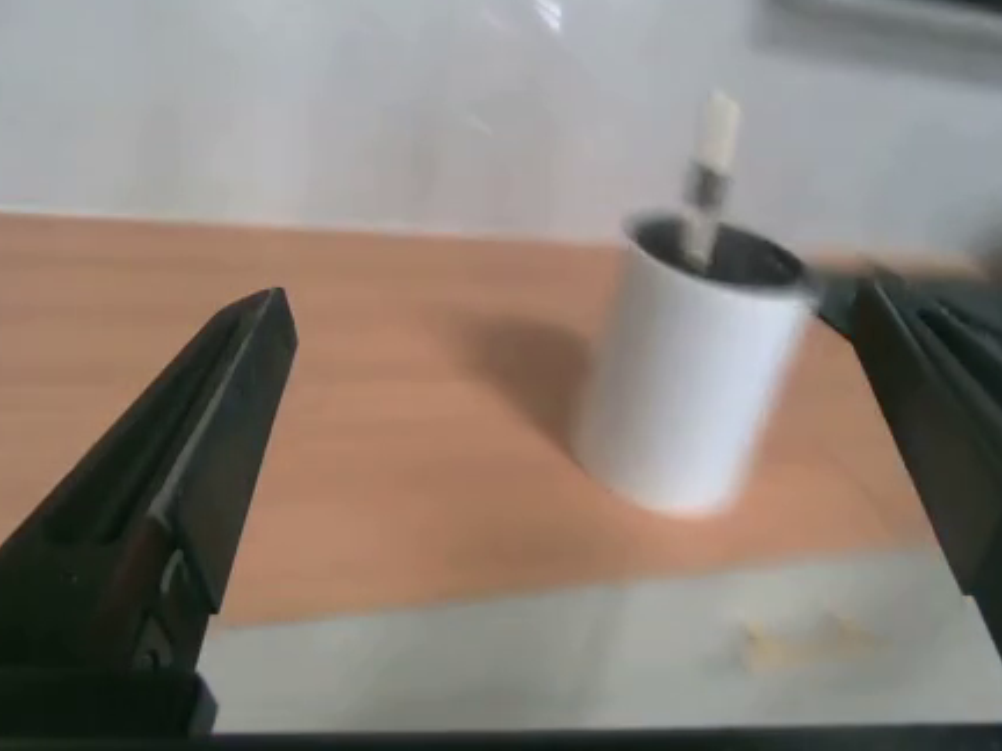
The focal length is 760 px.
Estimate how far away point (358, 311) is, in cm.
77.8
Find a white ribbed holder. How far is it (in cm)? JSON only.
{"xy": [694, 355], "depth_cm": 53.6}
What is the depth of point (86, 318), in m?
0.670
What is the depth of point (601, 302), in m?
0.909
